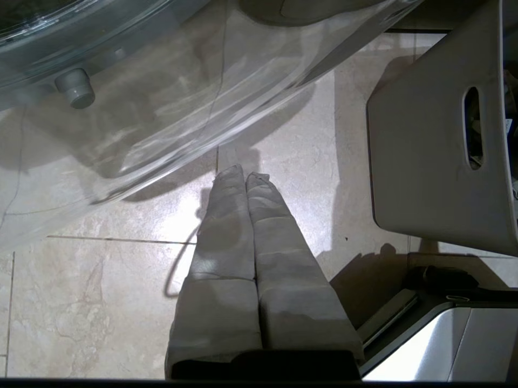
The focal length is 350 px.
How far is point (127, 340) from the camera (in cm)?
59.9
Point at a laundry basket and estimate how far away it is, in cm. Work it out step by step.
Position in the image: (443, 201)
Edges: (462, 25), (462, 244)
Apparent size = 244 − 25 = 219 px
True size ≈ 22.5 cm
Distance = focal length × true size ÷ apparent size = 350 × 22.5 ÷ 219 = 36.0 cm
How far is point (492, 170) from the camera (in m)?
0.318
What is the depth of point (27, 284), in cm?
60.2
